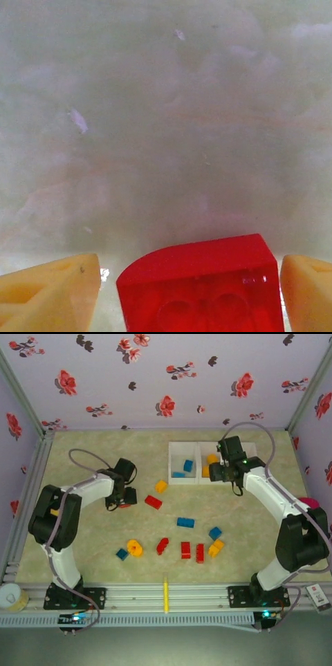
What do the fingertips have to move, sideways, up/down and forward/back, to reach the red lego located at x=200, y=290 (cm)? The red lego located at x=200, y=290 is 0.3 cm right, 0.1 cm down and 1.5 cm back.
